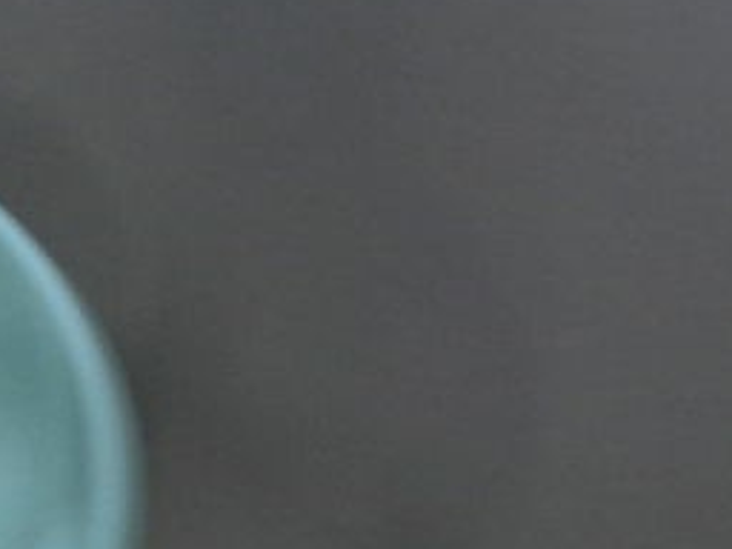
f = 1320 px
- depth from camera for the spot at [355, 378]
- 27.8 cm
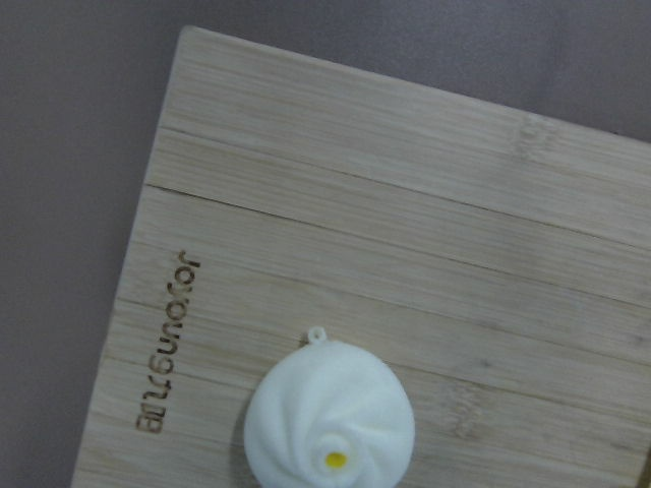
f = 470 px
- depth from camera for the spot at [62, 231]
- 19.2 cm
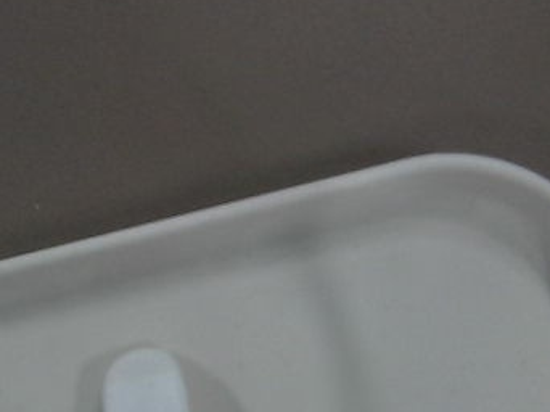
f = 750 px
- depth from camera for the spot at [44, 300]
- 15.4 cm
